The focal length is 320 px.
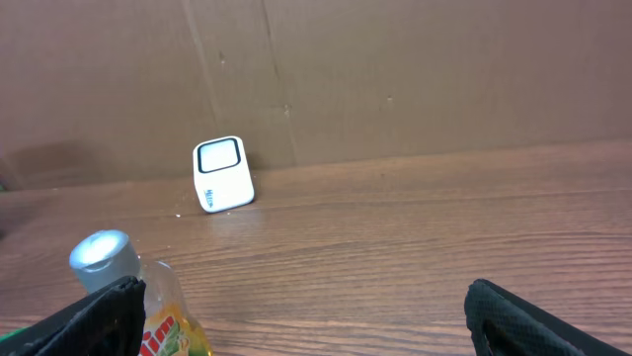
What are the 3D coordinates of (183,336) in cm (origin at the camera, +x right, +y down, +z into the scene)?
(-9.7, 11.9, 23.7)

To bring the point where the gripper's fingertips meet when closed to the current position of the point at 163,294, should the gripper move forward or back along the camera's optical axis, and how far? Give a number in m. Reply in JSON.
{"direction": "forward", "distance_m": 0.132}

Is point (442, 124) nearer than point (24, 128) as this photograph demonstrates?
Yes

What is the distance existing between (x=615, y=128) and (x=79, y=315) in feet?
2.438

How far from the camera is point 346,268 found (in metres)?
0.369

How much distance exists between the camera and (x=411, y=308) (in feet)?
1.001

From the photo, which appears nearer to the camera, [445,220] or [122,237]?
[122,237]

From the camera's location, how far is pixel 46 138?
2.435 ft

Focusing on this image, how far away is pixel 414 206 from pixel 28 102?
842 mm

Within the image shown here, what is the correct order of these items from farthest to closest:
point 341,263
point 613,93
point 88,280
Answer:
point 613,93
point 341,263
point 88,280

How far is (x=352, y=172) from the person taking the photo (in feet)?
1.944

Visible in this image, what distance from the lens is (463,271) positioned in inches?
13.15

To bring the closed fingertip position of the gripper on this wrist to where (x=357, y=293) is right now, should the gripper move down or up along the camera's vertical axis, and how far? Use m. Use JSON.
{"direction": "down", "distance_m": 0.086}

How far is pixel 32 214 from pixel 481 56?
91.8 cm

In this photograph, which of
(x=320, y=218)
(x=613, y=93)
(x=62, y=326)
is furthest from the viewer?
(x=613, y=93)

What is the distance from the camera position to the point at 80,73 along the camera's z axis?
0.653 meters

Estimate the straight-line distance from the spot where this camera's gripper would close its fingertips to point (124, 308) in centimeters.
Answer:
5.1

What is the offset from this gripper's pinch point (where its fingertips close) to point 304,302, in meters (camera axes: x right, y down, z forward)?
(-0.009, 0.095, 0.238)

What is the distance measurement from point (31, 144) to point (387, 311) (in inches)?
35.24

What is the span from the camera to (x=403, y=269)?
0.351 m

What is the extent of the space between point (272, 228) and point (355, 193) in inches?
5.84

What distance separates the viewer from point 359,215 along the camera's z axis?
462 millimetres

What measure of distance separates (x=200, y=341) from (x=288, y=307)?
10.1cm

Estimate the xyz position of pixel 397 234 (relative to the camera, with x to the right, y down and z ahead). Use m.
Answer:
(0.107, 0.074, 0.408)

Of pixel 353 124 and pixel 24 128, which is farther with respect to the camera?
pixel 24 128

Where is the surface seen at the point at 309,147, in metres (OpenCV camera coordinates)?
(-0.007, -0.058, 0.645)

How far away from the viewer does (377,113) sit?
0.591 meters
